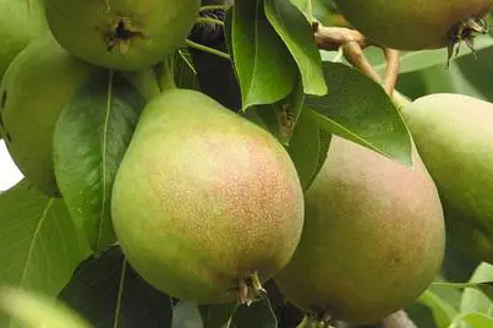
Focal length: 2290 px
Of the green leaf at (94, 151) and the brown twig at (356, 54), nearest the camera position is the green leaf.
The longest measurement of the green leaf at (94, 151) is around 7 centimeters.
